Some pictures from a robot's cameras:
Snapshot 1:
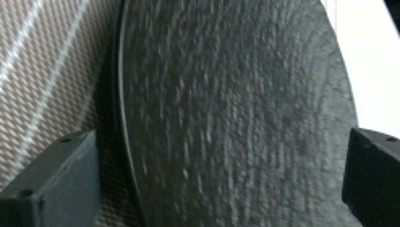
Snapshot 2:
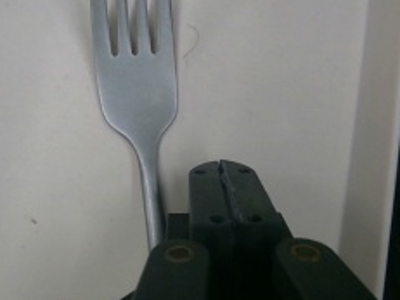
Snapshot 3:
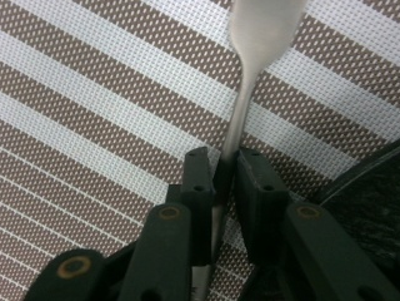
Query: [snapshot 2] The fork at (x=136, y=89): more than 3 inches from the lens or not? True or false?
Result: True.
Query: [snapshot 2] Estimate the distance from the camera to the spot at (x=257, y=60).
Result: Around 5.0 inches.
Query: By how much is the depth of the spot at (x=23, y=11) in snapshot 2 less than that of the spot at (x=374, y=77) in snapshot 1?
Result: 12.4 inches.
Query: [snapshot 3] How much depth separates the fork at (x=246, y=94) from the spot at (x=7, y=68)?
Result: Around 0.9 inches.
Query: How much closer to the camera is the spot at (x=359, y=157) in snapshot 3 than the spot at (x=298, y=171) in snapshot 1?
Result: 3.4 inches.
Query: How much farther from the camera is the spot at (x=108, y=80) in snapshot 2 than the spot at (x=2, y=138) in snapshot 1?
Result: 0.9 inches.
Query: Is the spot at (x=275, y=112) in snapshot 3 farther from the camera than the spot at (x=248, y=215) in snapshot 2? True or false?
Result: True.
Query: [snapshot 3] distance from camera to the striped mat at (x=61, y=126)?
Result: Around 4.6 inches.
